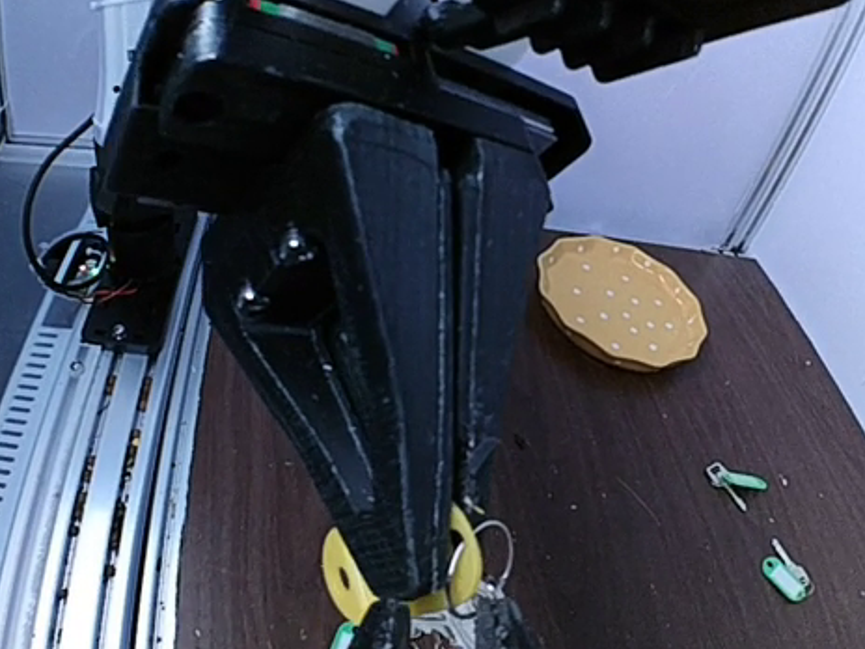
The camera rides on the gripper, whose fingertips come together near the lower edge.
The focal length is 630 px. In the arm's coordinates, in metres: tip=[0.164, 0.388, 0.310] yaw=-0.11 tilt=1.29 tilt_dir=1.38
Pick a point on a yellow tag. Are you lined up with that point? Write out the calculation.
Yellow tag: at (340, 562)
Spot straight below the gripper: below the picture
Offset right in the picture ≈ -0.016 m
Offset up in the picture ≈ 0.017 m
Picture right, in the arm's axes = (cos(yaw), sin(yaw)) = (cos(-0.11), sin(-0.11)) = (0.994, -0.110)
Picture up, in the arm's axes = (-sin(yaw), cos(yaw)) = (0.110, 0.994)
Move = offset right · picture right + offset up · picture up = -0.016 · (0.994, -0.110) + 0.017 · (0.110, 0.994) = (-0.014, 0.019) m
Goal = tip + move = (0.164, 0.388) + (-0.014, 0.019) = (0.150, 0.407) m
Length of the move = √((-0.014)² + 0.019²) = 0.024 m
Lined up (within 0.02 m)? 0.024 ≥ 0.02, so no
